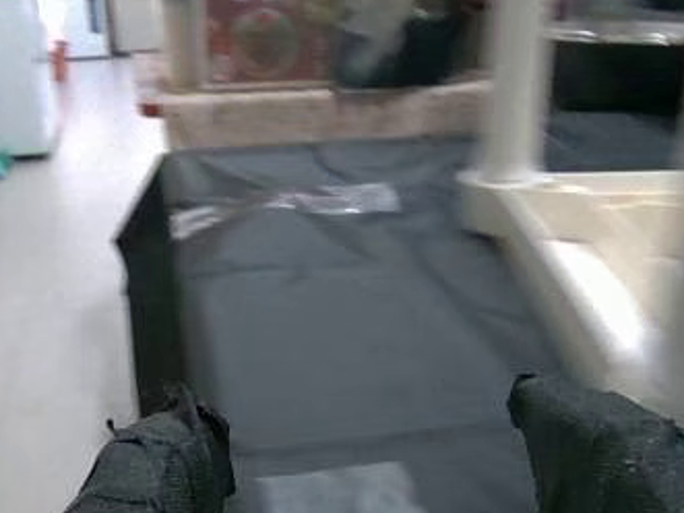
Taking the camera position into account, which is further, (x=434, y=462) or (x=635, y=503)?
(x=434, y=462)

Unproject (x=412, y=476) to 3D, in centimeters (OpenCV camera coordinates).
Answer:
(2.7, 8.3, 31.2)

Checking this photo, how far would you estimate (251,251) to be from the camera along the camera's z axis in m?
0.553

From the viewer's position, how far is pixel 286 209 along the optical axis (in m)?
0.633

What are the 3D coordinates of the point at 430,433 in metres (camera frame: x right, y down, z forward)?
(0.036, 0.073, 0.340)

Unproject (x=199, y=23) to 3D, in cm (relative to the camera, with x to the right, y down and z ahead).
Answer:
(-19.3, -31.1, 116.9)

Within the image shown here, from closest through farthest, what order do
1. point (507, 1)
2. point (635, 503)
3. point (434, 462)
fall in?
point (635, 503)
point (434, 462)
point (507, 1)

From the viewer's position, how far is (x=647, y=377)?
282 mm

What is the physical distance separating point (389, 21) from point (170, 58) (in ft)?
1.011

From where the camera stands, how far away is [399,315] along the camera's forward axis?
1.481ft

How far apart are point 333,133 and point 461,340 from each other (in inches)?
32.47

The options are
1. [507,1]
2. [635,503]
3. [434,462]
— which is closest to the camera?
[635,503]

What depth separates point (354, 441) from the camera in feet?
1.097

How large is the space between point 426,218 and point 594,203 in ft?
0.450

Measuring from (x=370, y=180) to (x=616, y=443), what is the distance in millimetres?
639

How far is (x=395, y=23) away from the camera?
120.2 cm

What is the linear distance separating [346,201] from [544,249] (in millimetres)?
222

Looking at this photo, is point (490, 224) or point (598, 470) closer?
point (598, 470)

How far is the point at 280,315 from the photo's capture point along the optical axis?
455 millimetres

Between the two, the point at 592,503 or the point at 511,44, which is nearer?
the point at 592,503

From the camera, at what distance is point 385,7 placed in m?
1.191

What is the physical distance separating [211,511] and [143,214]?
80.4 cm

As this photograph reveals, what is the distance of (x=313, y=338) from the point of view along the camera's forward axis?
428 mm
